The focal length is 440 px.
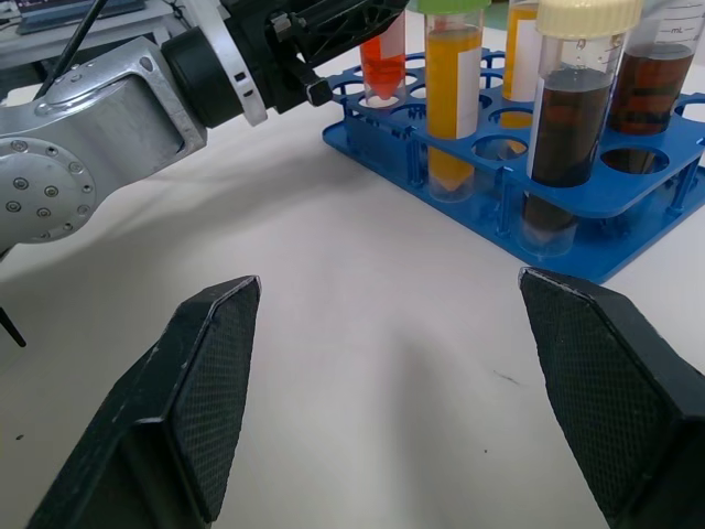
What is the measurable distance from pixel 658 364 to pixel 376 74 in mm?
257

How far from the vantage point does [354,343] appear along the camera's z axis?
18.9 centimetres

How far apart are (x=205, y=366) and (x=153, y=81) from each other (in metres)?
0.18

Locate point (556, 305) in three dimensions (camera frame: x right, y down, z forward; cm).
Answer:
(4.1, 0.8, 8.4)

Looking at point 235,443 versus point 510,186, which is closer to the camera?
point 235,443

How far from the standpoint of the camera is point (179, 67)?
0.700 ft

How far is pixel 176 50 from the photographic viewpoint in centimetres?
21.5

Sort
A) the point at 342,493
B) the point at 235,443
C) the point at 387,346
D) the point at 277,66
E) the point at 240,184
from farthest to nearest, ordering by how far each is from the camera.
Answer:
the point at 240,184 > the point at 277,66 > the point at 387,346 > the point at 342,493 > the point at 235,443

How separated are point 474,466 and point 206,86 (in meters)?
0.21

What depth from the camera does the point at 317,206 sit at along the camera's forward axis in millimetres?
281

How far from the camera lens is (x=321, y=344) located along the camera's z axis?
19.1 cm

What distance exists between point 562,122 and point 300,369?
0.501 feet

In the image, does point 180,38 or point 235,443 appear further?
point 180,38

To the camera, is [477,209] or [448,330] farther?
[477,209]

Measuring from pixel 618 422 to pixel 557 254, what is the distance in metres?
0.16

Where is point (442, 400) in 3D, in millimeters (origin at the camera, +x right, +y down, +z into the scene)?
(35, 50, 160)

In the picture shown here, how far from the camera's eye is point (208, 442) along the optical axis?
0.220 feet

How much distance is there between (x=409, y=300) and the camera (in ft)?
0.67

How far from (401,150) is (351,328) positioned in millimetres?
134

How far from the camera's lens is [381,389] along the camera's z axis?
16.8cm

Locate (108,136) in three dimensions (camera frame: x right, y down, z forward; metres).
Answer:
(-0.113, -0.061, 0.204)

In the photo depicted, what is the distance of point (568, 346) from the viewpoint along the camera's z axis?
0.260 ft

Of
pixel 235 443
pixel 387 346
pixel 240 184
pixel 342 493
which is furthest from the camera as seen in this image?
pixel 240 184
